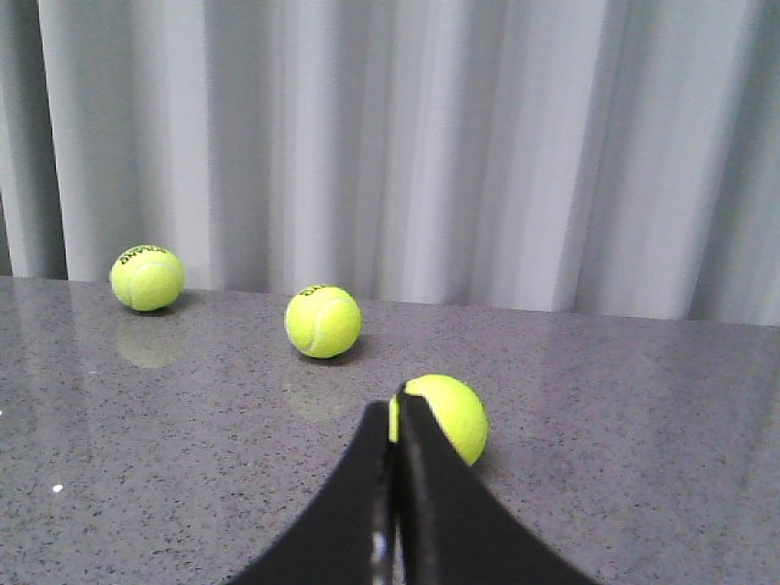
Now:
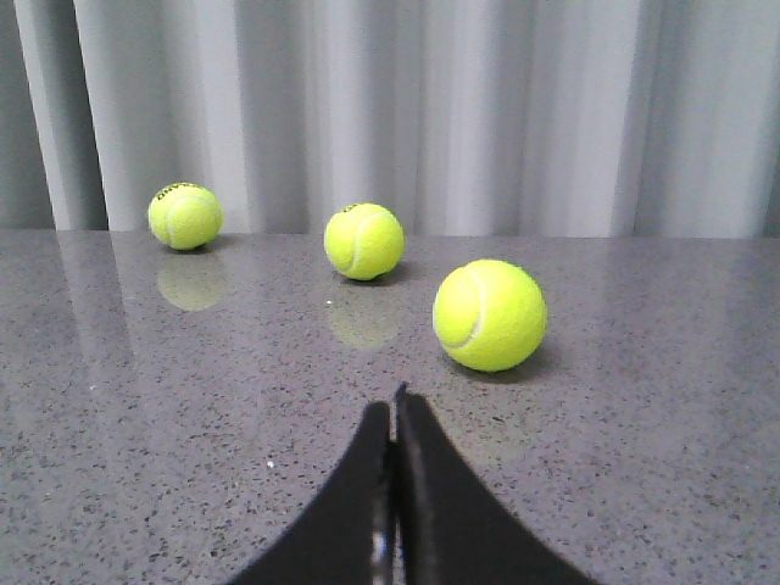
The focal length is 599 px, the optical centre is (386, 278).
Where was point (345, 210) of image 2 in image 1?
[307, 293]
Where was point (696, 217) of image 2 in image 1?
[630, 296]
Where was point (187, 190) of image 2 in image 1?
[151, 255]
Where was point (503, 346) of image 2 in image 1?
hidden
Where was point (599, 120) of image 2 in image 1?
[547, 205]
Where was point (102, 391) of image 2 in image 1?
[68, 494]
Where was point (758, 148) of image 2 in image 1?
[688, 239]
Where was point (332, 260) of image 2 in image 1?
[292, 339]
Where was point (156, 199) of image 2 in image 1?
[119, 262]
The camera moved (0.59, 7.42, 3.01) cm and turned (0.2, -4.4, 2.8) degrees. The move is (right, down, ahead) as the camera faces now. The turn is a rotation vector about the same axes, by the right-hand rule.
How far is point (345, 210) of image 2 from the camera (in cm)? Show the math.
Same point in image 1: (307, 293)
Lens distortion: small
Without the rotation = (307, 293) rotated by (-0.2, 4.4, -2.8) degrees = (354, 298)
Shift in y = 298 - 210 = 88 px
Pixels from centre = 298 - 278 = 20 px
Depth = (focal length * move down - pixels from centre * move ahead) / shift = (599 * 7.42 - 20 * 3.01) / 88 = (4444.58 - 60.2) / 88 = 4384.38 / 88 = 49.8 cm
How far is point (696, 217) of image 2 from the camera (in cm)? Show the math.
Same point in image 1: (630, 296)
Lens distortion: small
Without the rotation = (630, 296) rotated by (-0.2, 4.4, -2.8) degrees = (686, 285)
Shift in y = 285 - 217 = 68 px
Pixels from centre = 285 - 278 = 7 px
Depth = (focal length * move down - pixels from centre * move ahead) / shift = (599 * 7.42 - 7 * 3.01) / 68 = (4444.58 - 21.07) / 68 = 4423.51 / 68 = 65.1 cm
